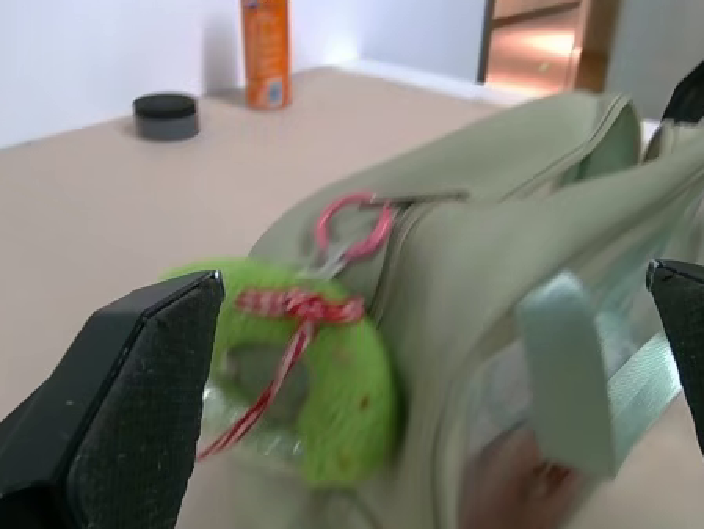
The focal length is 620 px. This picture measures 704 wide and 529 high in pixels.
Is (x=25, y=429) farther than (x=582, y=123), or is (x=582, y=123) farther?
(x=582, y=123)

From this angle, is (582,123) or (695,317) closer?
(695,317)

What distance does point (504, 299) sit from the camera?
0.515 feet

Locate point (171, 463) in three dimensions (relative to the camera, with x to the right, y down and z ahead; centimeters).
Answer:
(-2.3, 2.5, 7.9)

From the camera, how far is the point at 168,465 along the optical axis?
79 mm

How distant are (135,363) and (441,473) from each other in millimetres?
108

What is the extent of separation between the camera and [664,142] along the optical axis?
23.0cm

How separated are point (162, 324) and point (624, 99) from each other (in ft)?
0.758

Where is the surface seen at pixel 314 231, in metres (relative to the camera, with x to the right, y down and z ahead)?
(-0.010, -0.009, 0.176)

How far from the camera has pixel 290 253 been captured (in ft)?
0.568

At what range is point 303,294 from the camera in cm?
15.8

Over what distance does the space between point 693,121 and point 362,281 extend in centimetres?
27.7

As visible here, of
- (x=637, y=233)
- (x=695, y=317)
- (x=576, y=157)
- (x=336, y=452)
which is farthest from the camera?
(x=576, y=157)

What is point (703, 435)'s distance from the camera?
0.086 m

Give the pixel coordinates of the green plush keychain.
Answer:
(301,386)

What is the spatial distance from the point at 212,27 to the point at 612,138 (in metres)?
0.643

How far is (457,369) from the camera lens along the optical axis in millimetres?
152

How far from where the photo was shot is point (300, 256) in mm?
172
